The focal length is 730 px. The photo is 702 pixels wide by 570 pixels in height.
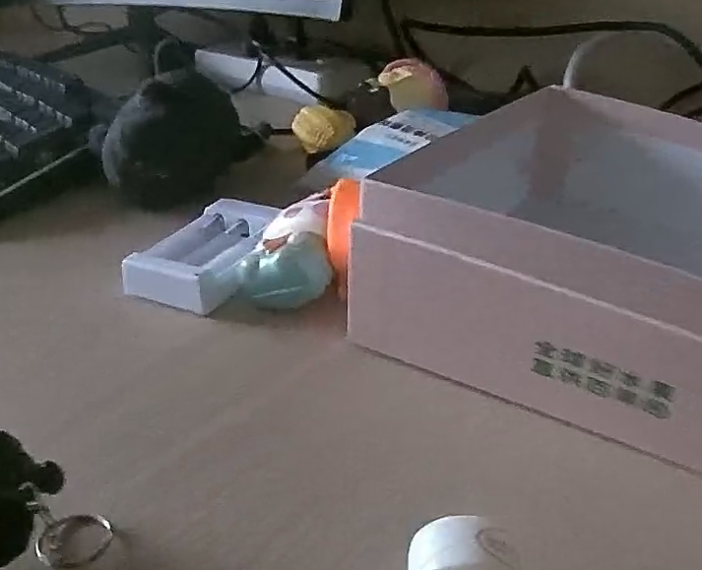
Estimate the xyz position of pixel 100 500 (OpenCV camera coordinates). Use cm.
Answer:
(-8.1, 6.4, 21.6)

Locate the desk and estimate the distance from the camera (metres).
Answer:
[275, 445], 0.237 metres

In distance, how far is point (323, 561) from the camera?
19.4cm

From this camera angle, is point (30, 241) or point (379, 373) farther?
point (30, 241)

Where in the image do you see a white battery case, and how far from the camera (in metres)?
[196,253], 0.341 metres

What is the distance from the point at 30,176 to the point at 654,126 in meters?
0.349

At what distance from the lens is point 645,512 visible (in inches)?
8.11

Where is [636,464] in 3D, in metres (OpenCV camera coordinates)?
(0.094, 0.058, 0.225)

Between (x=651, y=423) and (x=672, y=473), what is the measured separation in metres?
0.019

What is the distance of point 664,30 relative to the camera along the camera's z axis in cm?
38.3

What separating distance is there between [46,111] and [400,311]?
32.0 cm

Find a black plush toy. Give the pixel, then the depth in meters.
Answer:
[176, 145], 0.379 meters

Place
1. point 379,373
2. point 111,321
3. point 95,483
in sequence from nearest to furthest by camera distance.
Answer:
point 95,483
point 379,373
point 111,321

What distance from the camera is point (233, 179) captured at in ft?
1.438

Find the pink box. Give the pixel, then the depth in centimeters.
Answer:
(634, 366), 21.8 centimeters

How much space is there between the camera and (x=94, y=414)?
253 millimetres

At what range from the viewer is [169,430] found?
0.244 meters

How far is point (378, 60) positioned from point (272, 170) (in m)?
0.187

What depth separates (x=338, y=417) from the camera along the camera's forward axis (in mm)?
248

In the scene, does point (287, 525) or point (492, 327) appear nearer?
point (287, 525)

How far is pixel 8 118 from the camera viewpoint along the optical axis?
0.470 metres
